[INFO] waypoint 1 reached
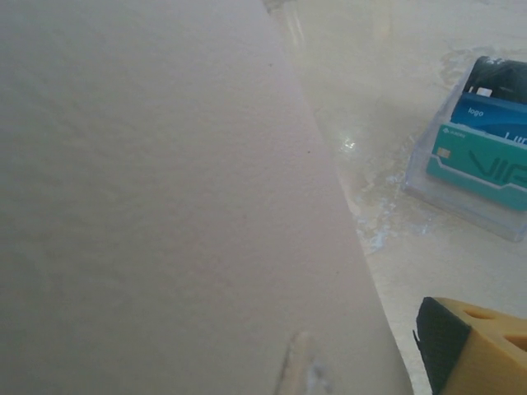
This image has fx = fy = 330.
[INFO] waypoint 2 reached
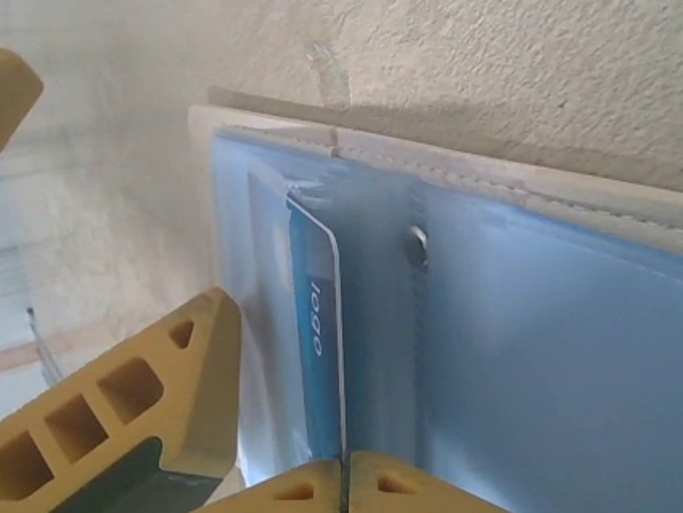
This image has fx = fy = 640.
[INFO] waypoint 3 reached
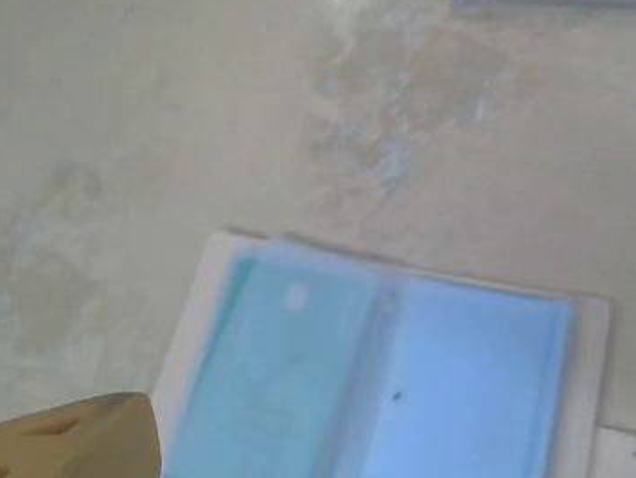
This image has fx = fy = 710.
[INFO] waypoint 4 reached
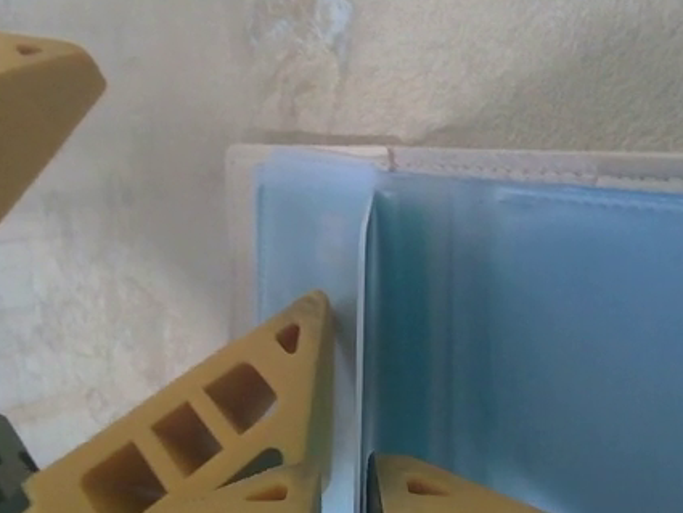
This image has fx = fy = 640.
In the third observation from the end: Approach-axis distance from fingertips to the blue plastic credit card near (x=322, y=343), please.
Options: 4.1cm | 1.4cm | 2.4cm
2.4cm

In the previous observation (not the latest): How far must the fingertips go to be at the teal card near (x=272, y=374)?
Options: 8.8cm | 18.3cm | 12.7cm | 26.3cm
18.3cm

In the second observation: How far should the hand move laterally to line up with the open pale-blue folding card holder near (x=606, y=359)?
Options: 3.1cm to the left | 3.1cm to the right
3.1cm to the right

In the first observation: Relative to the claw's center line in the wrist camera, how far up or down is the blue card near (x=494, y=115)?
1.0cm up

